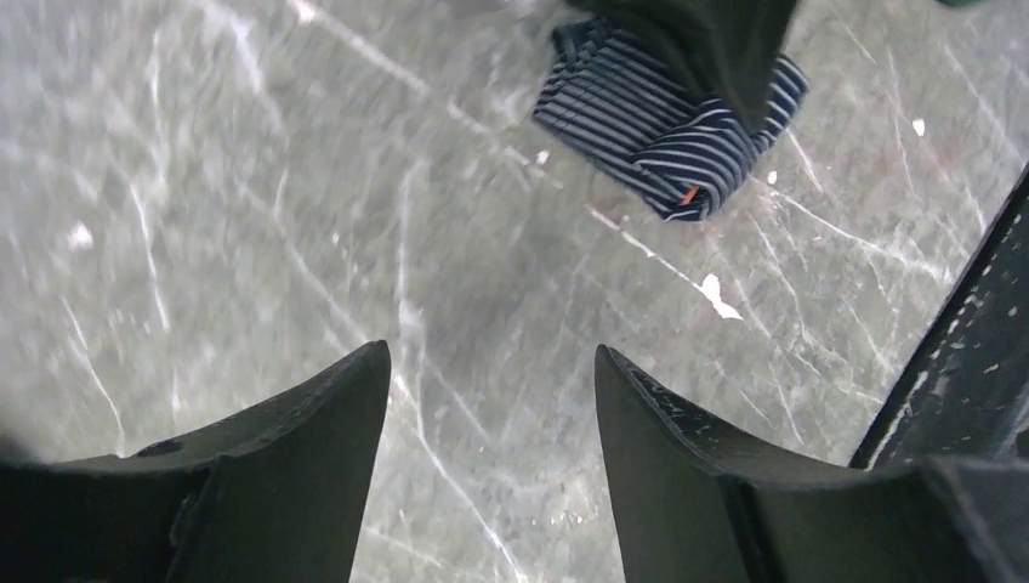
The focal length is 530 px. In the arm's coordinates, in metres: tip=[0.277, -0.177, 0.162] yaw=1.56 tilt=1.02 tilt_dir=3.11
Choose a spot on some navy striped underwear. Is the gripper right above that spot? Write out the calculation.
Navy striped underwear: pixel (670, 145)
Where the gripper would land: (490, 361)
Error right in the image ≈ 0.093 m
Error up in the image ≈ 0.114 m
Image right, in the arm's axes = (cos(yaw), sin(yaw)) = (cos(1.56), sin(1.56)) = (0.011, 1.000)
Image up, in the arm's axes = (-sin(yaw), cos(yaw)) = (-1.000, 0.011)
Move = error right · image right + error up · image up = 0.093 · (0.011, 1.000) + 0.114 · (-1.000, 0.011) = (-0.113, 0.094) m
Target = tip + move = (0.277, -0.177) + (-0.113, 0.094) = (0.164, -0.083) m
Distance to move = √((-0.113)² + 0.094²) = 0.147 m
Lined up (within 0.02 m)? 0.147 ≥ 0.02, so no
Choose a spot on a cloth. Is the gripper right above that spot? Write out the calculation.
Cloth: pixel (716, 39)
Where the gripper would land: (490, 361)
Error right in the image ≈ 0.102 m
Error up in the image ≈ 0.150 m
Image right, in the arm's axes = (cos(yaw), sin(yaw)) = (cos(1.56), sin(1.56)) = (0.011, 1.000)
Image up, in the arm's axes = (-sin(yaw), cos(yaw)) = (-1.000, 0.011)
Move = error right · image right + error up · image up = 0.102 · (0.011, 1.000) + 0.150 · (-1.000, 0.011) = (-0.149, 0.104) m
Target = tip + move = (0.277, -0.177) + (-0.149, 0.104) = (0.128, -0.073) m
Distance to move = √((-0.149)² + 0.104²) = 0.182 m
Lined up (within 0.02 m)? 0.182 ≥ 0.02, so no
